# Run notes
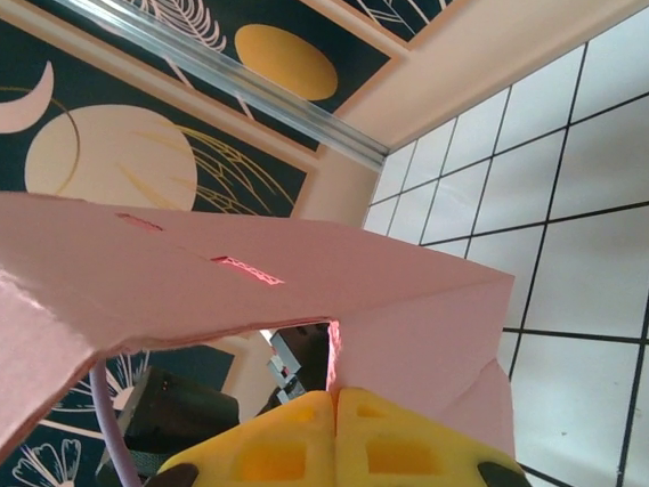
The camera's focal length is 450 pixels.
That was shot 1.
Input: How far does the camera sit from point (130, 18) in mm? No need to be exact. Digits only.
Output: 729
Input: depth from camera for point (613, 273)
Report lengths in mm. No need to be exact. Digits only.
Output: 319
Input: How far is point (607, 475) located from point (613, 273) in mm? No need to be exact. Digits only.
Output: 134
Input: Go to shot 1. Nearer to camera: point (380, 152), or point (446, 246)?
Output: point (446, 246)
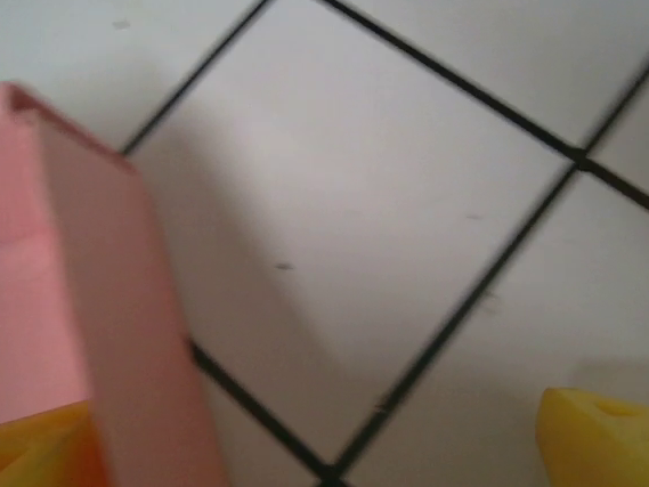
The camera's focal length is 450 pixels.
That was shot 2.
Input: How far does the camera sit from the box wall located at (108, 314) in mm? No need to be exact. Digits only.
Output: 86
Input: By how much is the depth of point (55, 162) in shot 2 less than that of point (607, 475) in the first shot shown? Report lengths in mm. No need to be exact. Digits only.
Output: 180
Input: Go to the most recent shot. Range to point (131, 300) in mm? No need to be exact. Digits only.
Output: 95
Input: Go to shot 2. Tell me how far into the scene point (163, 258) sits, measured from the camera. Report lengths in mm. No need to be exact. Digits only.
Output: 119
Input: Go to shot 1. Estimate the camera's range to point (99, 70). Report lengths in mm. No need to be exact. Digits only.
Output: 724
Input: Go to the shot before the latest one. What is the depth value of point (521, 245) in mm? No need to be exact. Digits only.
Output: 412
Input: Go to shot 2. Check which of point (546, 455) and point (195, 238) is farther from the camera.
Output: point (195, 238)
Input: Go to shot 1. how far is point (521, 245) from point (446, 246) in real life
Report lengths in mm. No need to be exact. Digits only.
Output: 117
